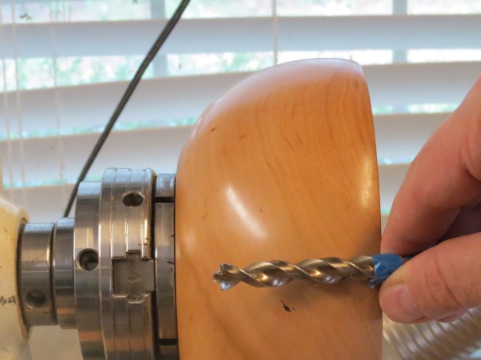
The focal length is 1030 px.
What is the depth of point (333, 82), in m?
0.463
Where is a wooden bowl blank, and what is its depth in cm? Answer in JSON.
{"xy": [292, 215], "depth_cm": 44.3}
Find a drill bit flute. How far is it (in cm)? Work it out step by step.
Location: (310, 270)
Endpoints: (213, 277), (405, 261)
Size in pixels = √((405 - 213)² + (277 - 261)²) = 193 px
True size ≈ 8.1 cm
Distance from the camera = focal length × true size / size in pixels = 1030 × 8.1 / 193 = 43.2 cm
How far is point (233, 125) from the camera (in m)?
0.467
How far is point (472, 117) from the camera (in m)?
0.453
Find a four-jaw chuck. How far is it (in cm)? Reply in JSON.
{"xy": [109, 271], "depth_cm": 49.2}
